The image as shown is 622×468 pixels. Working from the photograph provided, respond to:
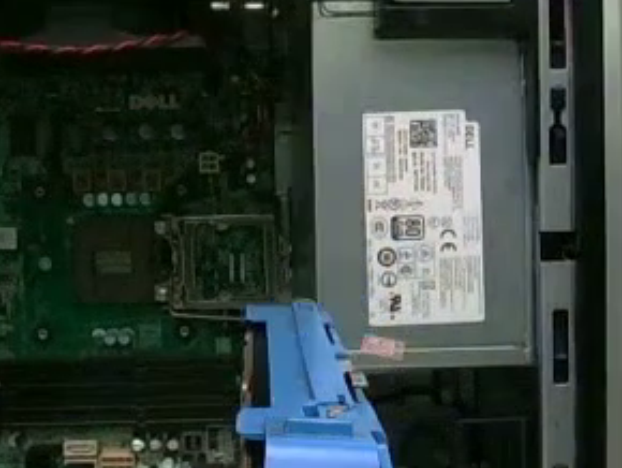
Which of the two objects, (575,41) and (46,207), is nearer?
(575,41)

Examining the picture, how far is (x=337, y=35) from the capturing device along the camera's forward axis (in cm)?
30.5

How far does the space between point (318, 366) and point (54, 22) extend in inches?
7.21

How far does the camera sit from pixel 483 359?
1.045 feet

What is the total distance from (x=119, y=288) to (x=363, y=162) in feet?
0.619

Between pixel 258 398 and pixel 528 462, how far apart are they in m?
0.182

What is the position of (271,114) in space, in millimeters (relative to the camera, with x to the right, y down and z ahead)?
(-21, -63, 443)

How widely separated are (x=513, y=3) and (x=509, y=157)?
0.055 m

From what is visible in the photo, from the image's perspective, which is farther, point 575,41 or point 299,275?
point 299,275

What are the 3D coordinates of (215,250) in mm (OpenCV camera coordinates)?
(-50, 8, 446)

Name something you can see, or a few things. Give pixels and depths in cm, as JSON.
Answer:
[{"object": "board", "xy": [89, 254], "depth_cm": 44.2}, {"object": "disk", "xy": [312, 466], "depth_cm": 12.5}]

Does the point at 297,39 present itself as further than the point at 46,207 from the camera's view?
No

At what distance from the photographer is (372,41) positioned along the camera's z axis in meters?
0.306

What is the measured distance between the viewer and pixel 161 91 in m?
0.438

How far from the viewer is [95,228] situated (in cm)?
44.1

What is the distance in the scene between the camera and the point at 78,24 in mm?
295

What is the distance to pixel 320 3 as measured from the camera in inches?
11.95

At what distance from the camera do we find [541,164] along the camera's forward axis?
305 mm
